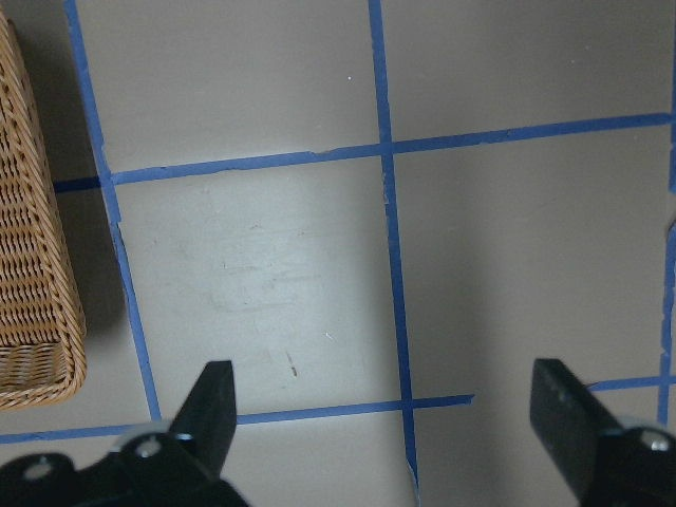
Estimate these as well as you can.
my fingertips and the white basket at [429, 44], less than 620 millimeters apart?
I can't spot any white basket.
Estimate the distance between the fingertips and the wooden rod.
I can't see the wooden rod here.
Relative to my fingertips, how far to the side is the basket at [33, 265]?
left: 283 millimeters
